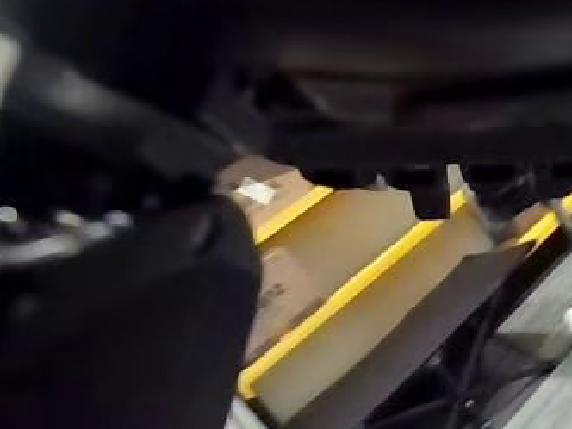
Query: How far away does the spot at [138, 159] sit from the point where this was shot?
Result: About 6.5cm
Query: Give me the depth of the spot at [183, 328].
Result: About 6.5cm
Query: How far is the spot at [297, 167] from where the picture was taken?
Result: About 7.6cm
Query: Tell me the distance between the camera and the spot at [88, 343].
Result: About 5.7cm
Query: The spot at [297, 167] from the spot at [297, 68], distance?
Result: About 2.1cm
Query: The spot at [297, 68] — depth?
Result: About 5.8cm
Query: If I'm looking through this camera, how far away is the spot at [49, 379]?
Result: About 5.6cm
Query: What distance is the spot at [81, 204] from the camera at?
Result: About 6.5cm
